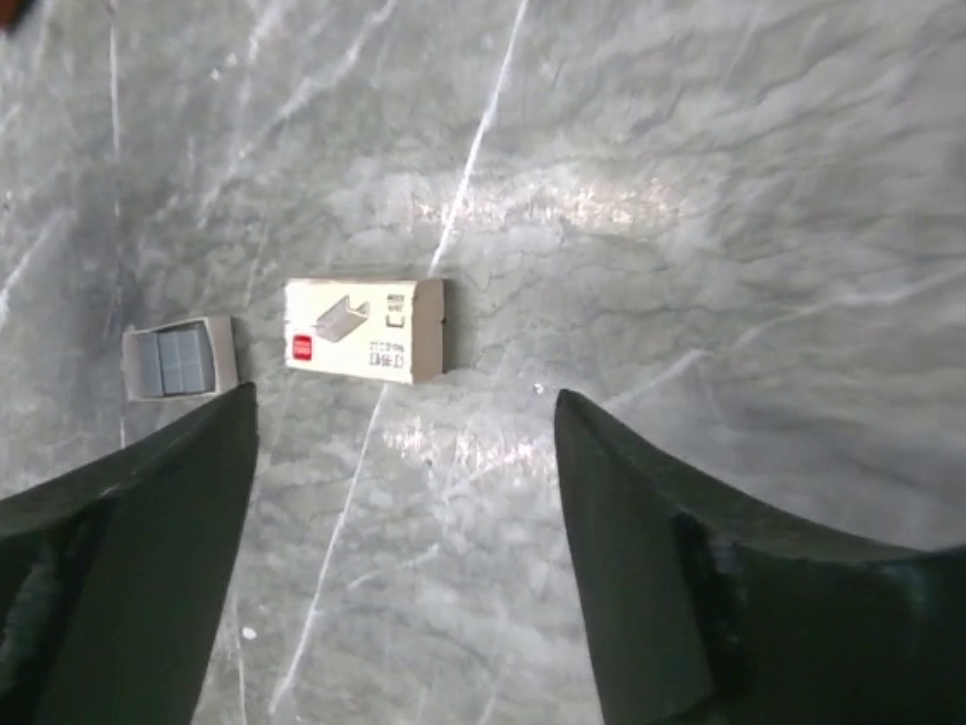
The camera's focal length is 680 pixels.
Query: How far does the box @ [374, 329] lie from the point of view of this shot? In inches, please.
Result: That's 8.3 in.
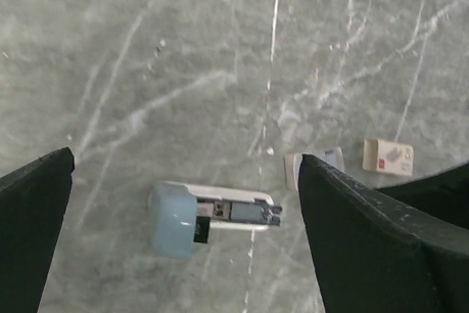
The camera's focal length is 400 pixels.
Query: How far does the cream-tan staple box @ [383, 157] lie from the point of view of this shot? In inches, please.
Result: That's 15.1 in.
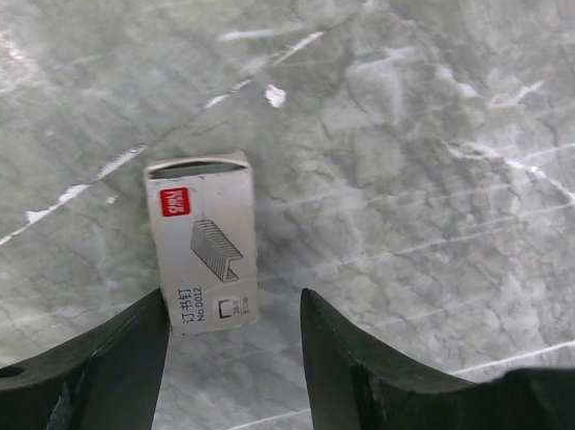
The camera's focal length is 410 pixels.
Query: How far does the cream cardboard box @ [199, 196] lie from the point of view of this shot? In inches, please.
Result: That's 4.7 in.
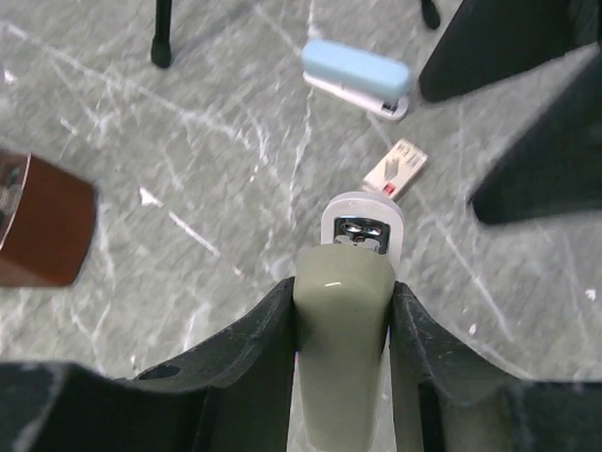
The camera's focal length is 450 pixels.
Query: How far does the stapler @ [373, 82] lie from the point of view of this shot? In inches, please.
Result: That's 15.2 in.
